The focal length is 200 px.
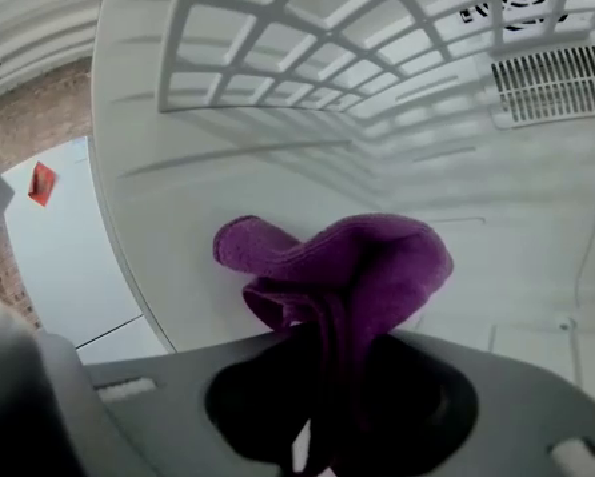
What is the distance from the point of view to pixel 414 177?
6.13 inches

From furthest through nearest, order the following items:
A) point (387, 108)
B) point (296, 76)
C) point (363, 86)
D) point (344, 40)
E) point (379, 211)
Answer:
point (379, 211) > point (387, 108) > point (363, 86) > point (296, 76) > point (344, 40)

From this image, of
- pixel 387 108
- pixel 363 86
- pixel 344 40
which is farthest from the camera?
pixel 387 108

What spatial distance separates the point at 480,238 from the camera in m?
0.125

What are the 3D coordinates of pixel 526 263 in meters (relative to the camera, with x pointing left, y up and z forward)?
(-0.180, -0.024, 0.097)

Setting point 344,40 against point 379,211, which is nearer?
point 344,40

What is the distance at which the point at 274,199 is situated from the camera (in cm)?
13.3

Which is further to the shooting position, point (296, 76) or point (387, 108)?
point (387, 108)

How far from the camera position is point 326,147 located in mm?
156

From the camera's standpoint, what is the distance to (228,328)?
0.129 meters

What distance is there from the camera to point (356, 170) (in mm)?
177

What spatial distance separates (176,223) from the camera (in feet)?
0.334

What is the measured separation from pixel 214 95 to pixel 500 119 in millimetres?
189

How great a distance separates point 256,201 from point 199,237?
40mm

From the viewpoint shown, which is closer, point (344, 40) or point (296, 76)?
point (344, 40)

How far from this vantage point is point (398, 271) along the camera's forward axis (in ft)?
0.278

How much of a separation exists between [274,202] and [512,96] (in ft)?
0.616

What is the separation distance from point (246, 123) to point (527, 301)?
25.2 centimetres

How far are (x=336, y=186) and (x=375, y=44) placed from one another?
107mm

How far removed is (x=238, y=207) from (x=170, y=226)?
0.126 ft

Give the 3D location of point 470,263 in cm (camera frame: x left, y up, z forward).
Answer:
(-15.2, -2.5, 13.8)

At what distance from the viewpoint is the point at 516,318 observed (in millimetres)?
91

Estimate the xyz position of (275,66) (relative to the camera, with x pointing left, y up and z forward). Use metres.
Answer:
(0.016, 0.089, 0.088)
